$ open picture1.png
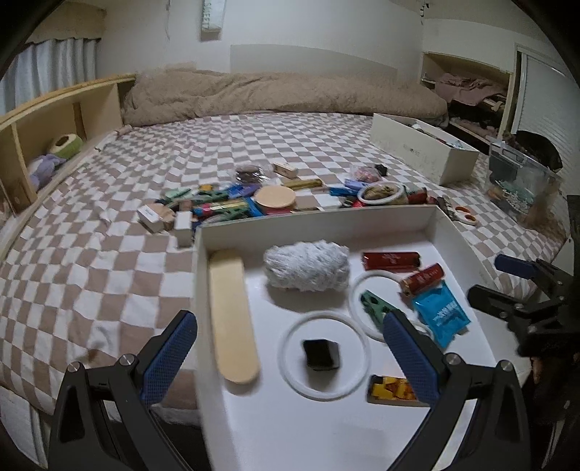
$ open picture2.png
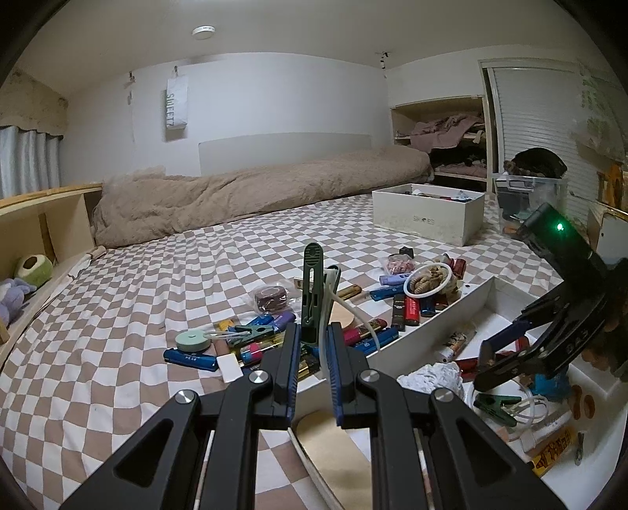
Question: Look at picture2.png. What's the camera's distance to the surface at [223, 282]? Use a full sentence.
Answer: The surface at [223, 282] has a depth from the camera of 47.5 cm.

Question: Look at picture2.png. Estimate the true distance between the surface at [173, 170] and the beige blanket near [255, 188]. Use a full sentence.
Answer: From the surface at [173, 170] to the beige blanket near [255, 188] it is 51.4 cm.

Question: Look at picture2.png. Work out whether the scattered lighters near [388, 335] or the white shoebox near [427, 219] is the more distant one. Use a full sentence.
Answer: Between the scattered lighters near [388, 335] and the white shoebox near [427, 219], the more distant from the lens is the white shoebox.

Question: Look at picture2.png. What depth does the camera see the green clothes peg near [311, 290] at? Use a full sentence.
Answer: The photo places the green clothes peg near [311, 290] at a depth of 12.9 cm.

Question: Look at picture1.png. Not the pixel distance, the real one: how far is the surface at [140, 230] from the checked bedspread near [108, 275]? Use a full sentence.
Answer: The checked bedspread near [108, 275] lies at a distance from the surface at [140, 230] of about 9.7 cm.

